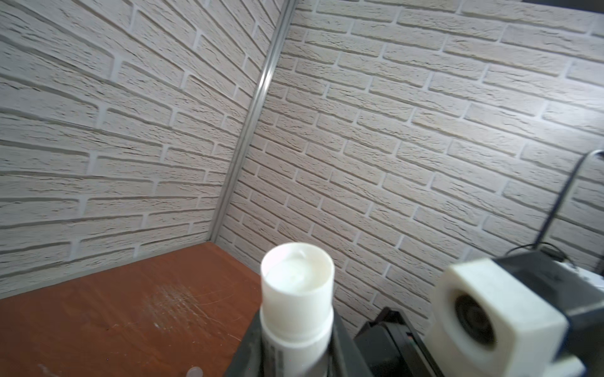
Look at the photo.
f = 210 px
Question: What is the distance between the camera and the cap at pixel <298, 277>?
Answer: The camera is 6.6 centimetres from the cap at pixel <298, 277>.

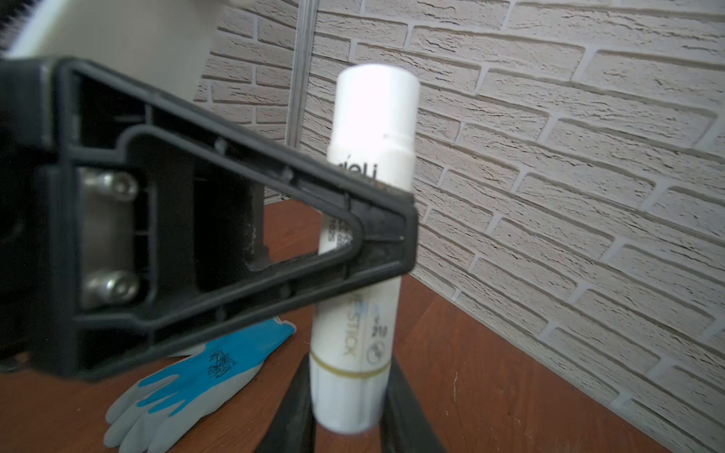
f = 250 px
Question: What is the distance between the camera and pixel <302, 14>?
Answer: The camera is 66.4 centimetres from pixel <302, 14>.

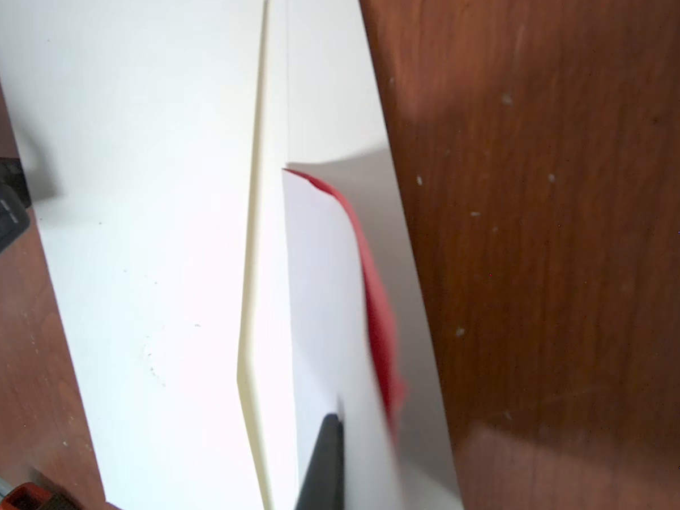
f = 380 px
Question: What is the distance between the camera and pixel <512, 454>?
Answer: The camera is 10.1 centimetres from pixel <512, 454>.

